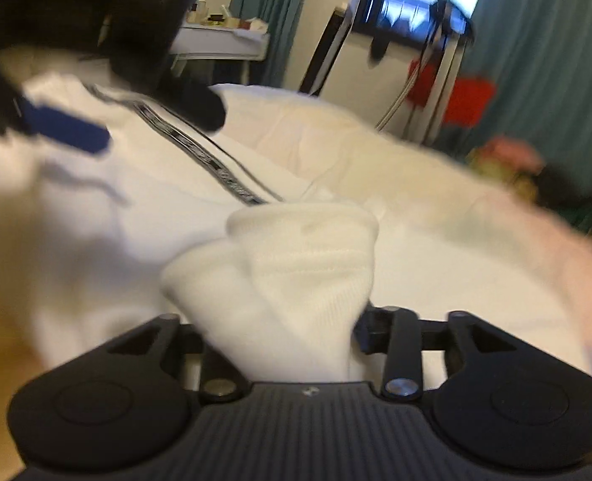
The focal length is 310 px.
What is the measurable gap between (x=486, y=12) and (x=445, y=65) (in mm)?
618

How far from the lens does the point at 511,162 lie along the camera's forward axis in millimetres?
991

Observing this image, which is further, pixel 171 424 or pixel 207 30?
pixel 207 30

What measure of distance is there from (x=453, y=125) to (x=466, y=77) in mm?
354

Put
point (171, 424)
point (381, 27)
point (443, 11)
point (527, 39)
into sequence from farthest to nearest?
point (381, 27) > point (527, 39) > point (443, 11) > point (171, 424)

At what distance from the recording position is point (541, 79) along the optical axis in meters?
0.93

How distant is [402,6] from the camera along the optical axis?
1.31m

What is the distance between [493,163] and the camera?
1.02 metres

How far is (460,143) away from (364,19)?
0.94 metres

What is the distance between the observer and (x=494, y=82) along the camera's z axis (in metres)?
1.07

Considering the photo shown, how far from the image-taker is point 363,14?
142.4 centimetres

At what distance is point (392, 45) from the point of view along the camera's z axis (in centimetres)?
135.5

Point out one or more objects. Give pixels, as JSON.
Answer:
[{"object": "ribbed cuff", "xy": [302, 265]}, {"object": "white garment", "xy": [76, 224]}]

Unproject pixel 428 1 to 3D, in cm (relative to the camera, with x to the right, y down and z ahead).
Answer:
(71.0, -132.0, 121.4)

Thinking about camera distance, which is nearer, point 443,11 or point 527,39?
point 443,11

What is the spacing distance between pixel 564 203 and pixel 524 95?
0.58 metres

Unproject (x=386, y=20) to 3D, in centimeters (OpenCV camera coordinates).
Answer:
(50.2, -126.1, 139.6)

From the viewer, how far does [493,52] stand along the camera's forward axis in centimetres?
101.3
